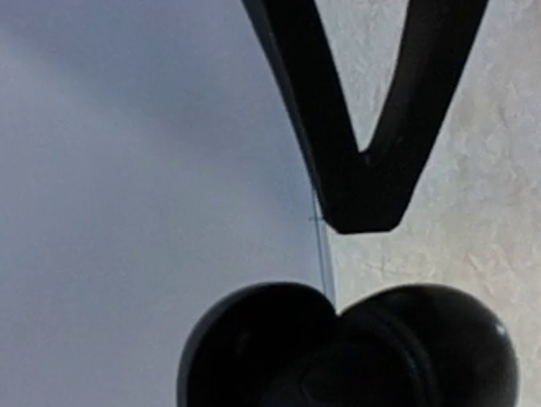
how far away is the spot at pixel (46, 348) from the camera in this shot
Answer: About 50.8 cm.
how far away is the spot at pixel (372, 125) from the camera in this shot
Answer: About 53.5 cm.
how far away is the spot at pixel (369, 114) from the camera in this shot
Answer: About 53.5 cm.
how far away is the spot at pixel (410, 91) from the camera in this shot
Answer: About 10.7 cm.
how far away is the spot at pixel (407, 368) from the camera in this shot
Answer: About 6.3 cm.
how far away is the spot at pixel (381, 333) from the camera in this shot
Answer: About 6.6 cm.
